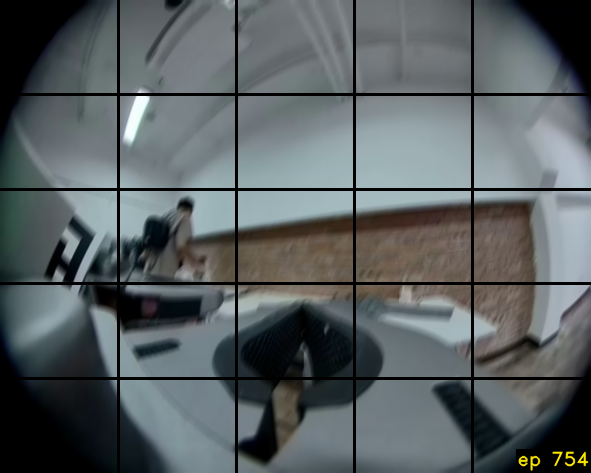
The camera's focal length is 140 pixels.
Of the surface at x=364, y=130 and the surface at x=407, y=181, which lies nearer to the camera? surface at x=407, y=181
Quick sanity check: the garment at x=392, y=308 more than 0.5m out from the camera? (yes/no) yes
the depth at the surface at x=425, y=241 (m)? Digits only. 0.842
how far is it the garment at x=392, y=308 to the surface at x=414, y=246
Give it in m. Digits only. 0.482
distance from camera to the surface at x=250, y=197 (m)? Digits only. 1.419
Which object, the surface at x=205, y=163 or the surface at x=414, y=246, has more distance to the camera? surface at x=205, y=163
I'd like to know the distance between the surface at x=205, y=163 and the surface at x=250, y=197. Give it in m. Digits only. 1.685
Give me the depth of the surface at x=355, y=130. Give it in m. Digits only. 1.034
